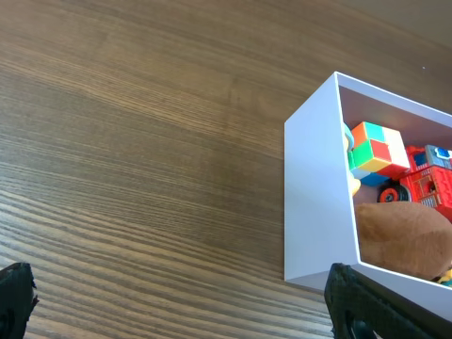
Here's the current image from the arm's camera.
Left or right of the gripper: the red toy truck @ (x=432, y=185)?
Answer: right
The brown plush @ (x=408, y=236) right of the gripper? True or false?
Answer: true
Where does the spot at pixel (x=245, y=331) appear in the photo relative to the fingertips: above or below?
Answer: below
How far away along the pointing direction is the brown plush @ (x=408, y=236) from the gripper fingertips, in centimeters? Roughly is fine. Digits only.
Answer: 14
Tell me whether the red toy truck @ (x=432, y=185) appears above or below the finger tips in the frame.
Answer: above
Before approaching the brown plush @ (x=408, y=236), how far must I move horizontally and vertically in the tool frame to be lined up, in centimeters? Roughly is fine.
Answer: right: 19, then down: 9
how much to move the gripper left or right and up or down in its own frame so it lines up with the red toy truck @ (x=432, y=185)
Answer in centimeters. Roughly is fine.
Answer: right: 26, then down: 8
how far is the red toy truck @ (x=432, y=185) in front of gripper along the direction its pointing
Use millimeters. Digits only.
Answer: 209
